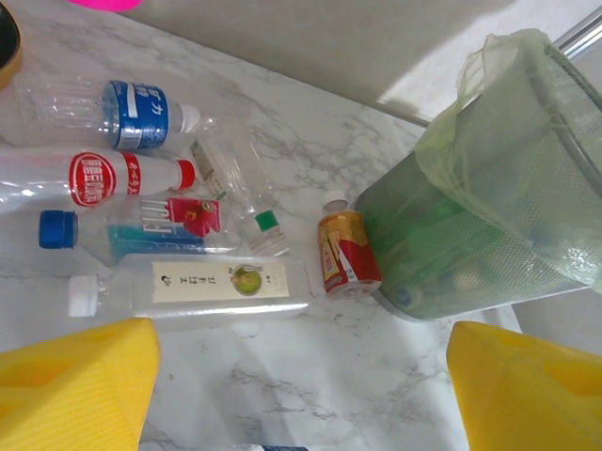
In terms of the image's left and right, which way does the red label at (92, 180) go to reach the marble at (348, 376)? right
Horizontally in the photo, is the path from the blue label at (143, 107) to the marble to the right or to the left? right
Moving the red label at (92, 180) toward the blue label at (143, 107): up or down, as seen in the picture? up
I'm curious, is the blue label at (143, 107) wider than 4 inches? Answer yes or no. no
Direction in the image for moving the blue label at (143, 107) to the marble? Answer up or down. down
